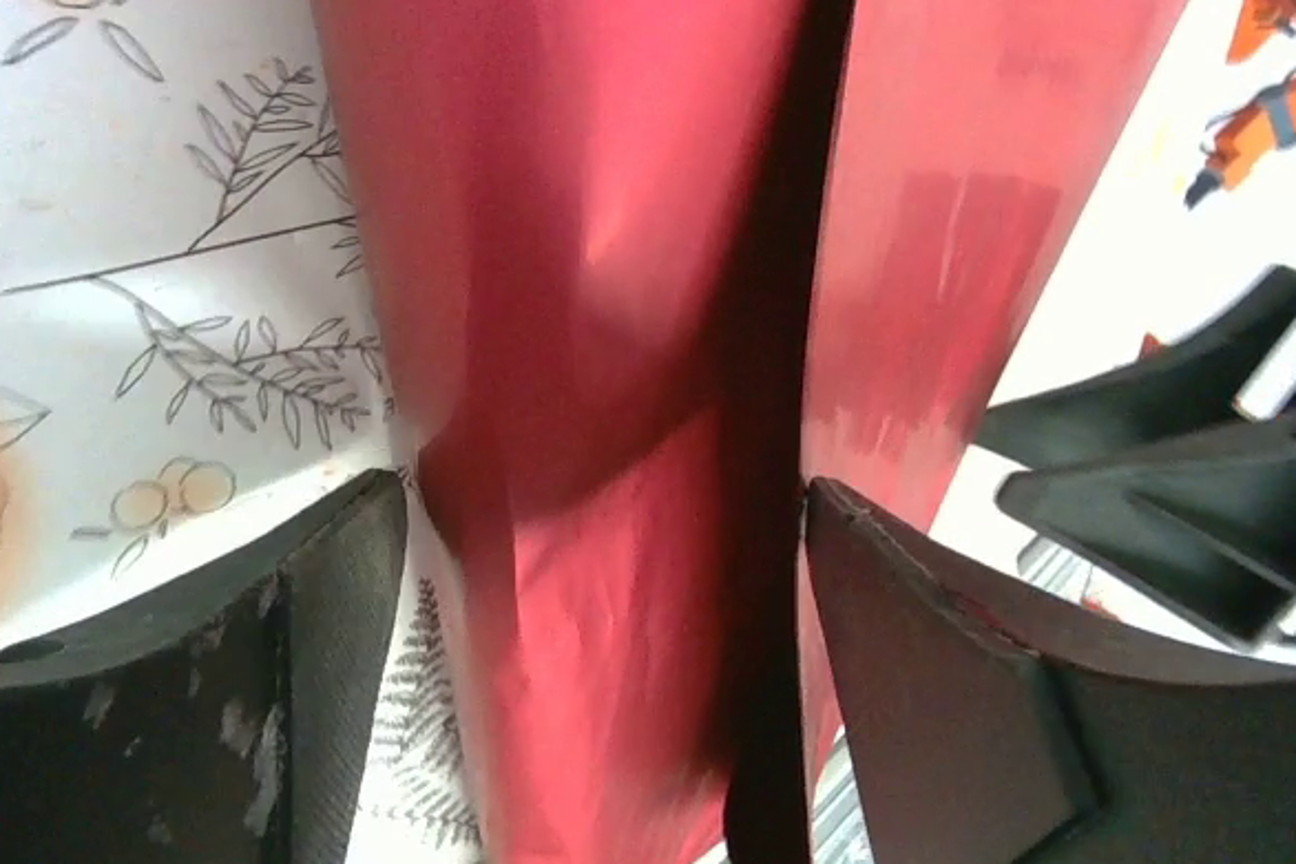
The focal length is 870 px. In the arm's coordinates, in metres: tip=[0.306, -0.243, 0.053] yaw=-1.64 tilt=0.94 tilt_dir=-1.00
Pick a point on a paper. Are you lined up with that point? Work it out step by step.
Paper: at (604, 292)
Going straight down, the gripper lands at: (578, 480)
Offset right in the image ≈ -0.001 m
Offset up in the image ≈ 0.035 m
Image right, in the arm's axes = (cos(yaw), sin(yaw)) = (cos(-1.64), sin(-1.64)) = (-0.069, -0.998)
Image up, in the arm's axes = (-sin(yaw), cos(yaw)) = (0.998, -0.069)
Move = offset right · image right + offset up · image up = -0.001 · (-0.069, -0.998) + 0.035 · (0.998, -0.069) = (0.035, -0.001) m
Target = tip + move = (0.306, -0.243) + (0.035, -0.001) = (0.341, -0.244) m
Length of the move = √(0.035² + (-0.001)²) = 0.035 m
Lined up (within 0.02 m)? 0.035 ≥ 0.02, so no
